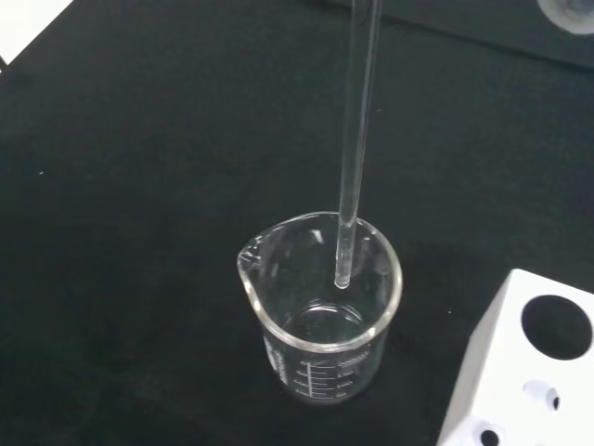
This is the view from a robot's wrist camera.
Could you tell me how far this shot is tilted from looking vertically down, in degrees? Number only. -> 32
